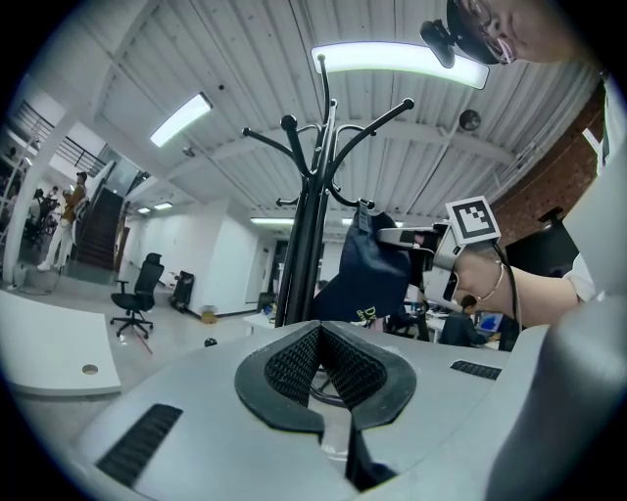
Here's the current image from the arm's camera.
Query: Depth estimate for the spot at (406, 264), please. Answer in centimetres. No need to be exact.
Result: 24cm
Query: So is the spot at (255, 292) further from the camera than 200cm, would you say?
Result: yes
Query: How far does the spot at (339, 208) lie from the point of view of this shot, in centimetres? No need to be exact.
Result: 324cm
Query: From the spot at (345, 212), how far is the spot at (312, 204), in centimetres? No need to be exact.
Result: 316cm
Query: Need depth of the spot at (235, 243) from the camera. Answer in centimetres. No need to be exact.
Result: 340cm
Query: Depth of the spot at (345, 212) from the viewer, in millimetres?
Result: 3244mm
